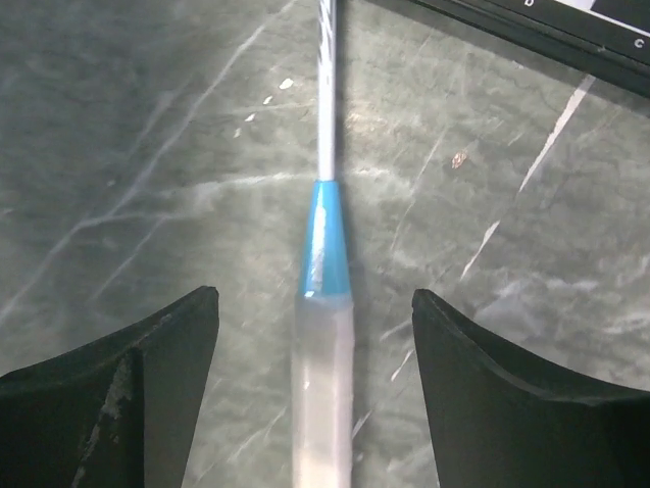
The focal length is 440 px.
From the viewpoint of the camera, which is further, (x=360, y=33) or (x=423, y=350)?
(x=360, y=33)

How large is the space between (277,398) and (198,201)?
0.321 ft

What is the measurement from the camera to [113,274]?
216 millimetres

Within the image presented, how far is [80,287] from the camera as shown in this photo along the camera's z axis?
0.726 feet

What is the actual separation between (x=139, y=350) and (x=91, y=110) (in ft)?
0.510

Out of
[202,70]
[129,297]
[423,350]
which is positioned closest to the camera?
[423,350]

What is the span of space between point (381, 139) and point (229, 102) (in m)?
0.067

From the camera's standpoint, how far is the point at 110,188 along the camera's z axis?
0.208m

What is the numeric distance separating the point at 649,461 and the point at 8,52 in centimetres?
26.8

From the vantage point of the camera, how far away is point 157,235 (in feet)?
0.677

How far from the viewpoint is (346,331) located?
178mm

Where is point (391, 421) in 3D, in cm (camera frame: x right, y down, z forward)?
(3.0, 7.9, 19.7)

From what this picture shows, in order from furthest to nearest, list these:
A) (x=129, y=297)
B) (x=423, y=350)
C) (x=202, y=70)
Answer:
(x=129, y=297) → (x=202, y=70) → (x=423, y=350)

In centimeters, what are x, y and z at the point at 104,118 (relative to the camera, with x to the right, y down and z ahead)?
(-10.1, -5.7, 20.2)

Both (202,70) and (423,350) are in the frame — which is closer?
(423,350)

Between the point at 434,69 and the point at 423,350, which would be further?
the point at 434,69

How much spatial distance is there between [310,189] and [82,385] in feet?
0.421

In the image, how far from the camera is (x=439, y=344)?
11.2 centimetres

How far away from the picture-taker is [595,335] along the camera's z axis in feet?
0.562

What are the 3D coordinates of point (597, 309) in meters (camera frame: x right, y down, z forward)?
(0.106, 0.026, 0.170)

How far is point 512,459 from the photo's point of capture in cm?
6.7

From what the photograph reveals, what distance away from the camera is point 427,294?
140 millimetres

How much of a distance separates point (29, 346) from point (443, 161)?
23.0 cm
